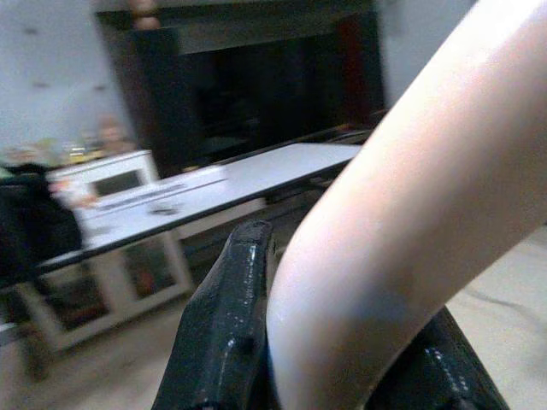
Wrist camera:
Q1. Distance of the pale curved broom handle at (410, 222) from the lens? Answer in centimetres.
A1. Roughly 6.6cm.

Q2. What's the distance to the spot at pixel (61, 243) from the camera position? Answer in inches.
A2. The camera is 35.6in from the spot at pixel (61, 243).

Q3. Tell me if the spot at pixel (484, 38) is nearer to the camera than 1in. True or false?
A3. false

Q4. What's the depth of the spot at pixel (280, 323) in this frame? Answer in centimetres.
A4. Maybe 6.1cm.

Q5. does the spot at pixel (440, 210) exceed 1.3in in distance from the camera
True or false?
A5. true

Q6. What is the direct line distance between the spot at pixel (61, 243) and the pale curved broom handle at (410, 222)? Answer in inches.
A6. 40.3in or so.

